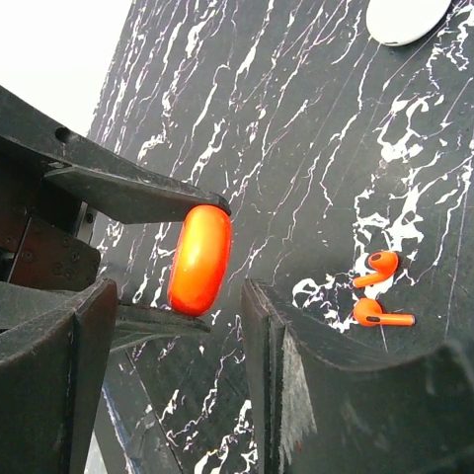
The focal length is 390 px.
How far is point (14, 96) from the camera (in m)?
0.16
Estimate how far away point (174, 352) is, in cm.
38.6
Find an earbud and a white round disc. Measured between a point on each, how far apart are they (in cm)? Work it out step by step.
Earbud: at (383, 262), depth ≈ 22.2 cm
White round disc: at (397, 22), depth ≈ 24.0 cm
Gap in the image plane ≈ 15.0 cm
Depth gap = 24.0 - 22.2 = 1.8 cm
Straight-line distance = sqrt(gap in the image plane^2 + depth gap^2) = sqrt(15.0^2 + 1.8^2) = 15.1 cm
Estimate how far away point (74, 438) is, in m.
0.09
